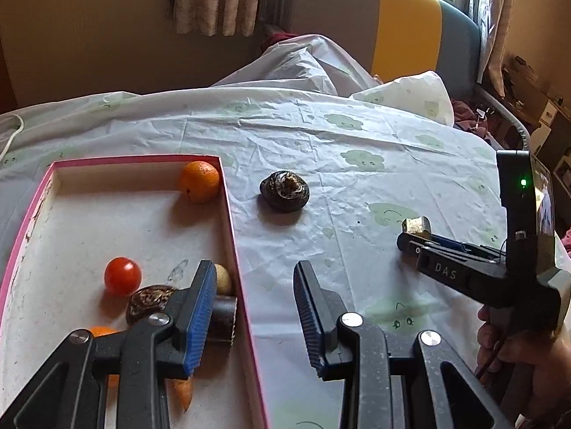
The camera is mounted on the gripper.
Of the mottled dark fruit at 283,189 and the red tomato at 122,274, the narrower object in reality is the red tomato.
Pushing the red tomato at 122,274 to the mottled dark fruit at 283,189 moves it, in depth from the camera, farther
The pink-walled box at 92,211 lies, in relation to the mottled dark fruit at 283,189, on the left side of it in the image.
Sliding the mottled dark fruit at 283,189 over to the red tomato at 122,274 would move it in the image in this vertical direction: down.
With the camera unmoved, the horizontal direction the red tomato at 122,274 must move in to be centred is right.
